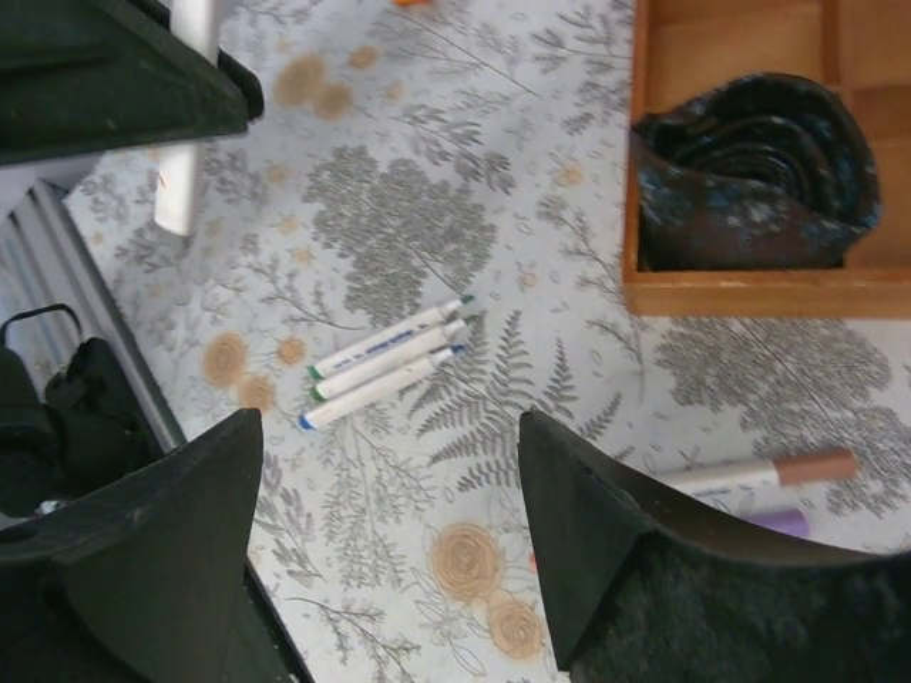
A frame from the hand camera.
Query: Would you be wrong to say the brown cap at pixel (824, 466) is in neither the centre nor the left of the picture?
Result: no
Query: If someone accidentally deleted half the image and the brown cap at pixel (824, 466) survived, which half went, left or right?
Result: left
